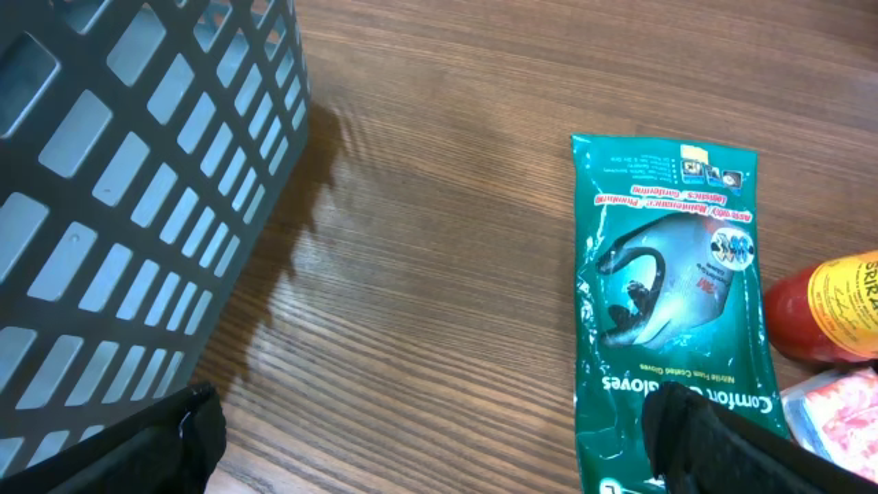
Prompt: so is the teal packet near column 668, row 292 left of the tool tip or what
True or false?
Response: False

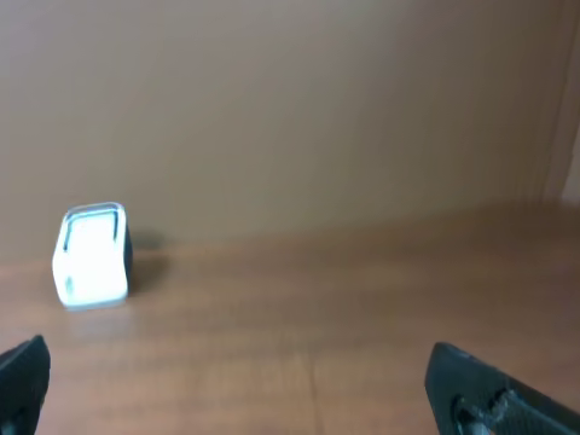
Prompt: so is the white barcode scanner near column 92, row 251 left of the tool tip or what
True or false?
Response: True

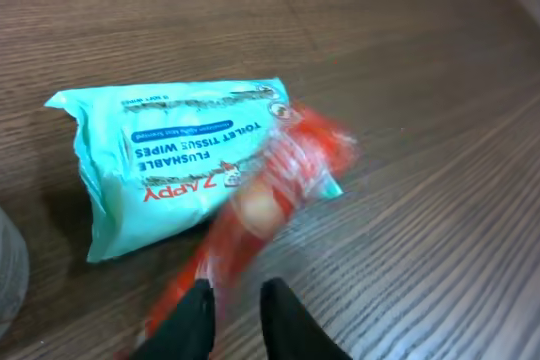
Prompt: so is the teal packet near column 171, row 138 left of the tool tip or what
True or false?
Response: True

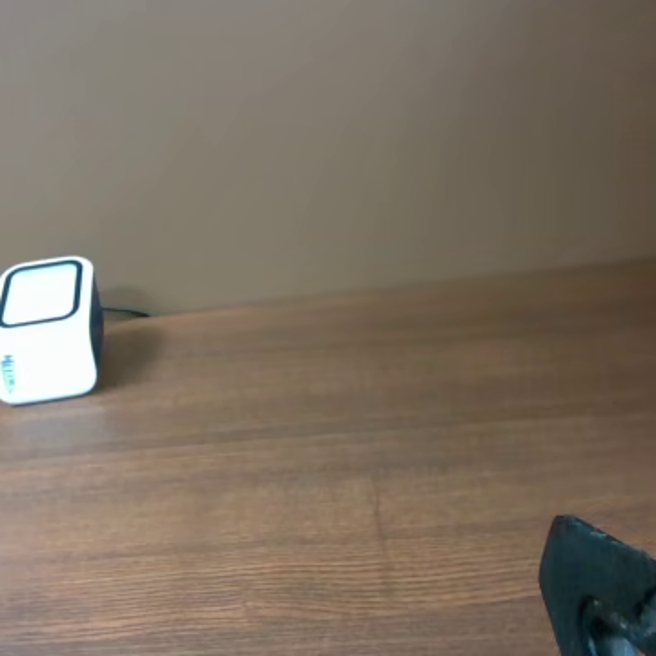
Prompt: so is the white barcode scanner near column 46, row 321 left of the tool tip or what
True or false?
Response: True

